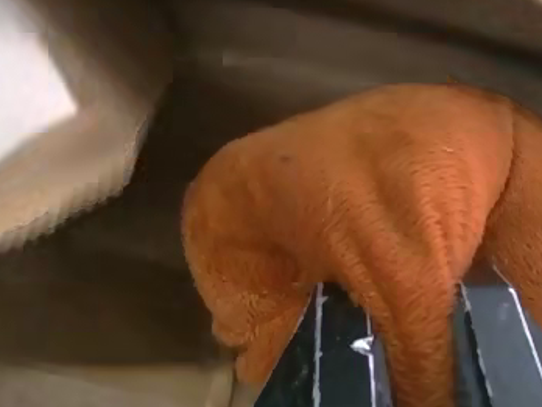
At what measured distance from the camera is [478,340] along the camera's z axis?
0.065 m

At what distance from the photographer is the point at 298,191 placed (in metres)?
0.093

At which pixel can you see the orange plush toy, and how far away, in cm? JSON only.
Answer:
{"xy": [394, 209], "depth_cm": 8.2}

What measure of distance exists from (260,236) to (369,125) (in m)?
0.025

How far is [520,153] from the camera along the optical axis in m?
0.102

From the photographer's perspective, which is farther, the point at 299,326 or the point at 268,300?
the point at 268,300

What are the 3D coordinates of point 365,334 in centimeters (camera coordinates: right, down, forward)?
(1.1, 1.5, 6.9)

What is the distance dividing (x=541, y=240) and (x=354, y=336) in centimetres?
4.3

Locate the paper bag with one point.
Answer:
(84, 161)

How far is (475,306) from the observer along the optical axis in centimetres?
7.1

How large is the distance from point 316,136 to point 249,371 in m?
0.039

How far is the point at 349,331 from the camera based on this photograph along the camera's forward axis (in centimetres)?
6.9

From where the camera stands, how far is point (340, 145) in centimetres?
9.5

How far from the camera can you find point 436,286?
0.241 ft

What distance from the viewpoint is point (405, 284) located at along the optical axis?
0.242 ft

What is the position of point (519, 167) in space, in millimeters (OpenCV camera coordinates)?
(42, -6, 100)
